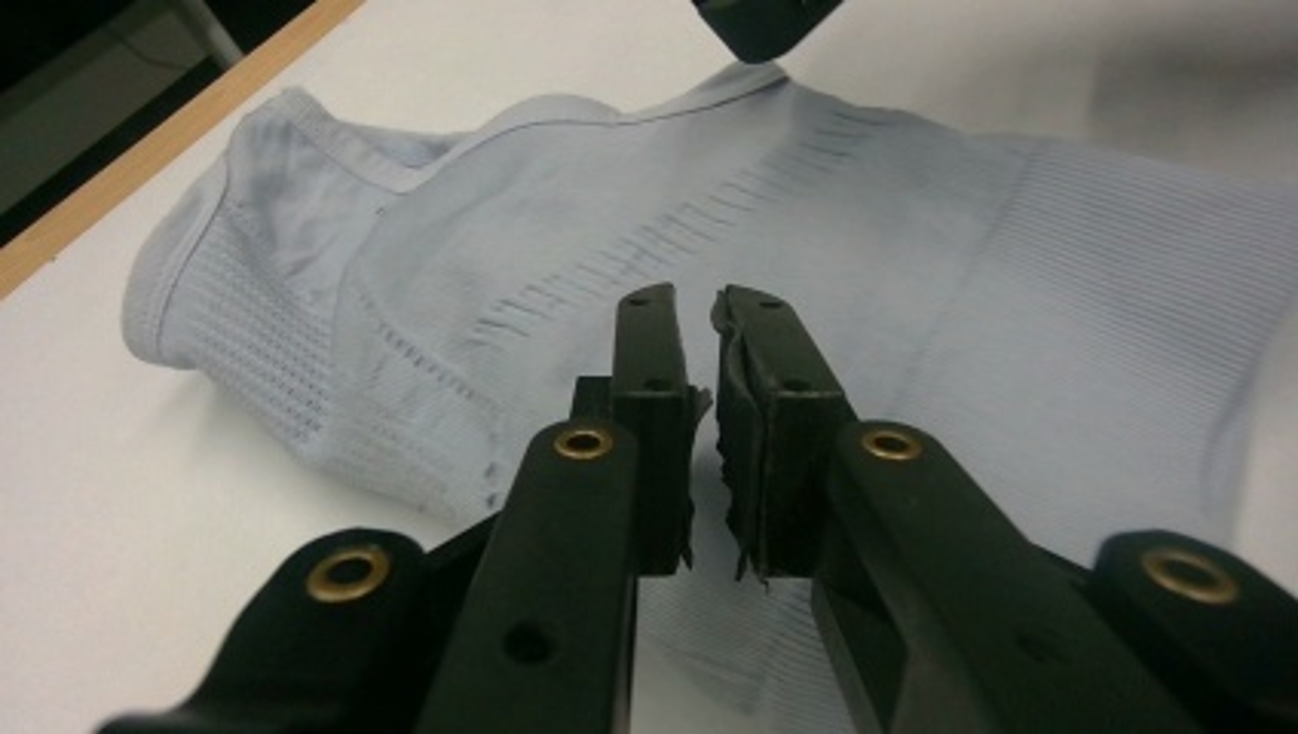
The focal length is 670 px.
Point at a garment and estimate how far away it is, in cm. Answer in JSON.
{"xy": [1039, 285], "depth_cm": 14.8}
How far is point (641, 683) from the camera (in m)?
0.140
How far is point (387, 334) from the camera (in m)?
0.155
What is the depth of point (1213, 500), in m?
0.137
